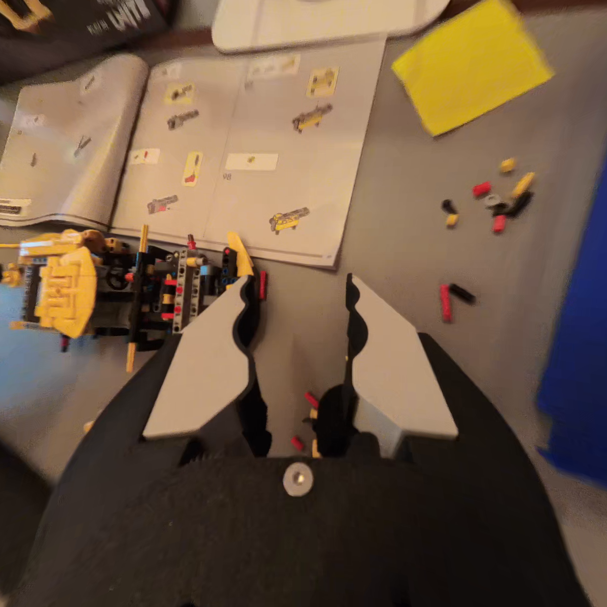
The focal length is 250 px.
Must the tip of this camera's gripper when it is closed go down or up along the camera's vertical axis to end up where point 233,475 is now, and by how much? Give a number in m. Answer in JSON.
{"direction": "down", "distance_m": 0.049}

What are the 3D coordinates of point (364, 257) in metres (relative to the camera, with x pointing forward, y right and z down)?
(0.192, 0.046, -0.035)

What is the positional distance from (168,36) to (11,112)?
0.295 m

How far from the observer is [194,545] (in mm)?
41

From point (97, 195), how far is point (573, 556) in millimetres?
455

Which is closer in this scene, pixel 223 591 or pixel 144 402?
pixel 223 591

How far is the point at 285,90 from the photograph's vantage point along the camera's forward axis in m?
0.230

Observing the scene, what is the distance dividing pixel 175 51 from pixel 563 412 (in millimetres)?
454

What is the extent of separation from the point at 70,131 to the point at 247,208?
283 mm

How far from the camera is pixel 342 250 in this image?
199 mm

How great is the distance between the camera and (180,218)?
0.816 ft

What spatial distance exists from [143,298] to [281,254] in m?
0.120

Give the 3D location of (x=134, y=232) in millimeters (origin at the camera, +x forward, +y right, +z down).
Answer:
(263, -175, -73)

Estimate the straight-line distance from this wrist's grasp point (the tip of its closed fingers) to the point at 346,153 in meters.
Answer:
0.123

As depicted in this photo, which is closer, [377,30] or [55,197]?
[377,30]

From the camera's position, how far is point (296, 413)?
196mm

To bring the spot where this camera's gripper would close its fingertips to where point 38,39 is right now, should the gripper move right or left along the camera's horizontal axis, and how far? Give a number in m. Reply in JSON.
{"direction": "left", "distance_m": 0.328}

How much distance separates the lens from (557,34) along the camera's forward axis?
0.556 feet

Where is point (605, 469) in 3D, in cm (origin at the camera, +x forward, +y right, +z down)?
(9.1, 10.8, 5.9)

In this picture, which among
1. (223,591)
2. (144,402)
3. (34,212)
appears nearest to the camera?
(223,591)

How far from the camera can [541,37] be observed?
17.2cm

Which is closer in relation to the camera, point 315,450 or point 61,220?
point 315,450

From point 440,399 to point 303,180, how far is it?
198mm

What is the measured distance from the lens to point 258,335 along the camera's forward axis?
21.3 cm

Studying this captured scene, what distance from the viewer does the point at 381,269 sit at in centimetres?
18.8

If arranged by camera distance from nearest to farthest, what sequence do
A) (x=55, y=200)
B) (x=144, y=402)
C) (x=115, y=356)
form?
(x=144, y=402)
(x=115, y=356)
(x=55, y=200)

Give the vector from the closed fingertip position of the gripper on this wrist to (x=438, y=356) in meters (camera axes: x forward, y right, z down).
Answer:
(-0.070, 0.045, 0.032)
